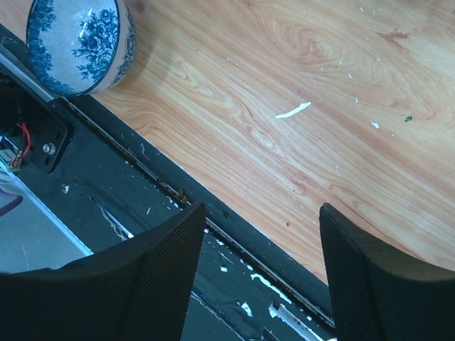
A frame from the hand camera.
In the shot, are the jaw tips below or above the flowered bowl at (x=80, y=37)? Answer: below
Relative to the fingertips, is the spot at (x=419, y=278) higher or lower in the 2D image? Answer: lower
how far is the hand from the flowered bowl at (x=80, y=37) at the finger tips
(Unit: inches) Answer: 11.9 inches
